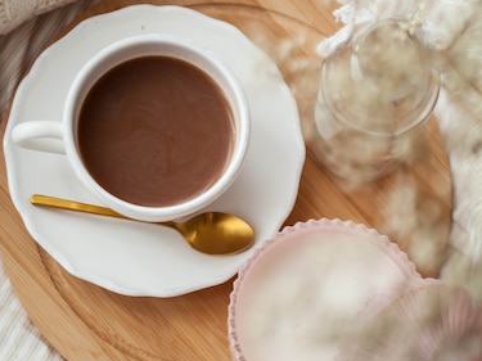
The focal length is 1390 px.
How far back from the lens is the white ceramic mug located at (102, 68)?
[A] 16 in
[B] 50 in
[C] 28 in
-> C
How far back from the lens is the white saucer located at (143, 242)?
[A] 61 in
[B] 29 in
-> B
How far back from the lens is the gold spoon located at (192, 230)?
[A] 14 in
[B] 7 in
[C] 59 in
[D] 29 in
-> D
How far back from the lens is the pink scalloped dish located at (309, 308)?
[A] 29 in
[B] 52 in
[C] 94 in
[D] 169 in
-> A
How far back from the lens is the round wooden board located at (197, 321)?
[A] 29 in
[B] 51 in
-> A
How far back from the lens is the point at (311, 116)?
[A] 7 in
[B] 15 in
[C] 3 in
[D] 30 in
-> D
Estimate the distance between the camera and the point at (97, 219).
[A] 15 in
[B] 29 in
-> B
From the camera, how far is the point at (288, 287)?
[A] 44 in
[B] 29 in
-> B
